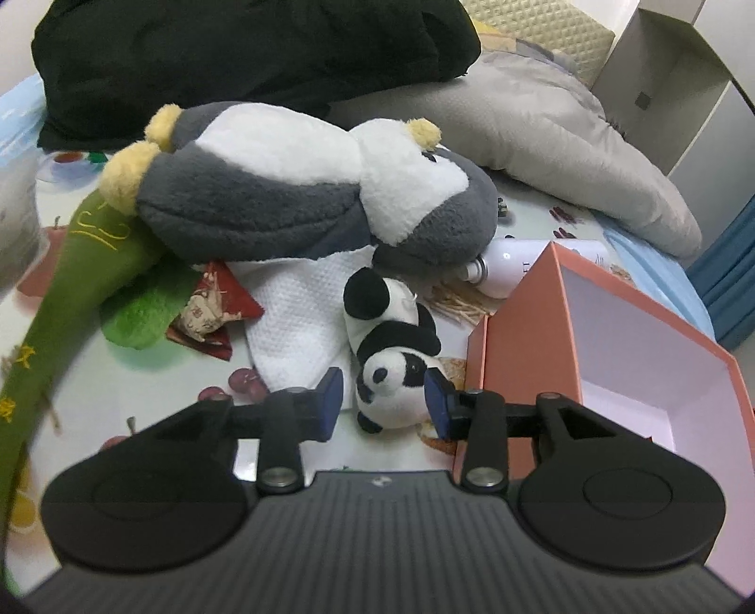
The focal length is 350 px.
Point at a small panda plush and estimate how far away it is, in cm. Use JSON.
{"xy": [392, 359], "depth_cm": 19.5}
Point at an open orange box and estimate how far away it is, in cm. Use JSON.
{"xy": [614, 339], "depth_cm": 25.8}
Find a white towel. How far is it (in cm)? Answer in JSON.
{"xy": [297, 325], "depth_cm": 23.4}
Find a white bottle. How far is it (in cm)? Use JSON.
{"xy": [510, 264], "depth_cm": 31.5}
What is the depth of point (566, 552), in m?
0.035
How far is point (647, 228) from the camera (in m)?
0.570
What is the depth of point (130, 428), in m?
0.165
